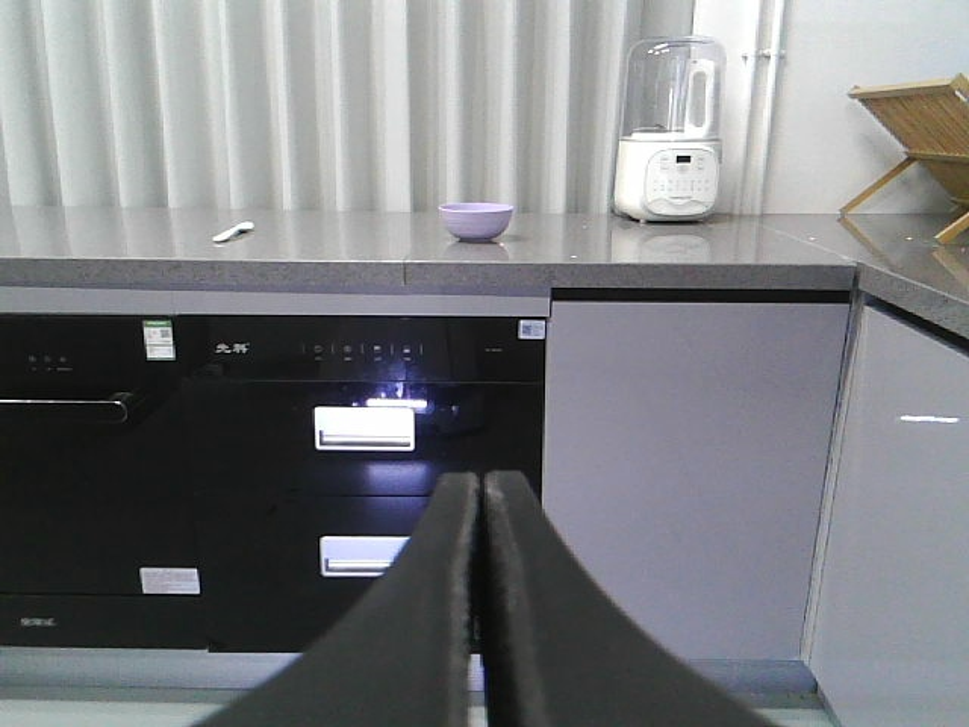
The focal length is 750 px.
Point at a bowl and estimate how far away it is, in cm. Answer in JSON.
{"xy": [470, 220], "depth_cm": 131.2}
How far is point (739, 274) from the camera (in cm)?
112.3
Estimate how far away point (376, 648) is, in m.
0.07
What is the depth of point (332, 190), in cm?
176.5
